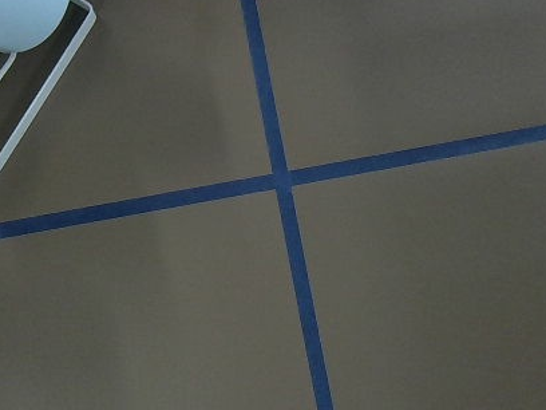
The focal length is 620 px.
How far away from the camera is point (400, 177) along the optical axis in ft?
1.325

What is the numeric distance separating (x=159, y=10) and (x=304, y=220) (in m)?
0.163

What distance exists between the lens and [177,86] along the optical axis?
0.392 metres

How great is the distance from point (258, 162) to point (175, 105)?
64 mm

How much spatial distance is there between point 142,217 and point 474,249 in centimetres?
20.9

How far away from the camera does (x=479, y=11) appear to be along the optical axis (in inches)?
16.51

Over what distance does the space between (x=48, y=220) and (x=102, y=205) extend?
0.112ft

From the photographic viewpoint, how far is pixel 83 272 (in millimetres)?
375

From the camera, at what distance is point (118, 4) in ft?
1.285

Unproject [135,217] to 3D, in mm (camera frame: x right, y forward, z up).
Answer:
(-85, 382, -8)

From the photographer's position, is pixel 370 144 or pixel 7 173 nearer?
pixel 7 173

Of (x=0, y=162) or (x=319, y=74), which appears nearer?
(x=0, y=162)

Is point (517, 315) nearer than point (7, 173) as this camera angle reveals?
No

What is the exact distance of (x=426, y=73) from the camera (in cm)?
41.2

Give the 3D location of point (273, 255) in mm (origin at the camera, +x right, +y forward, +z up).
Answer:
(0, 390, -31)

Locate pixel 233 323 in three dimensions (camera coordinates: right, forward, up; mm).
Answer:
(-24, 384, -73)

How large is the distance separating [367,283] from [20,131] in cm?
23.6

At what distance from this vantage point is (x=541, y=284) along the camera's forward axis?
0.409m

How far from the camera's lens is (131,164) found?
38.4cm

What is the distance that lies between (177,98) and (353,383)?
0.208m

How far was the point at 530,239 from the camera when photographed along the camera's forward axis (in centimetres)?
41.0
